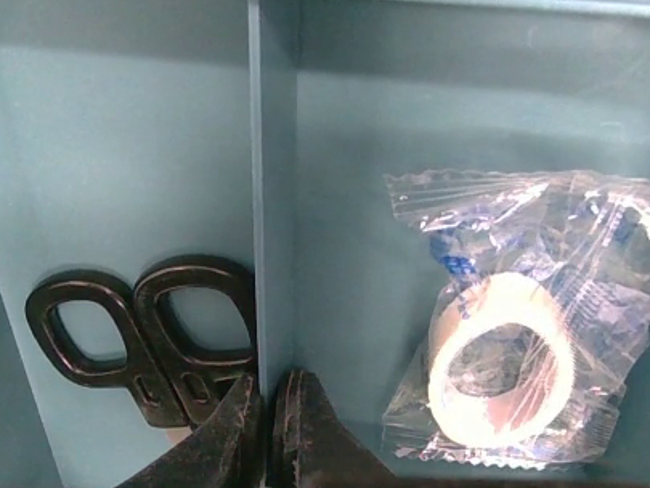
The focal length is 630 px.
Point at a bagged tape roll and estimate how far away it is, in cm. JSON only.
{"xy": [517, 414], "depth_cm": 13.9}
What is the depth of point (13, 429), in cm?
16.5
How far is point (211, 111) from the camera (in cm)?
11.7
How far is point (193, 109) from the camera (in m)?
0.118
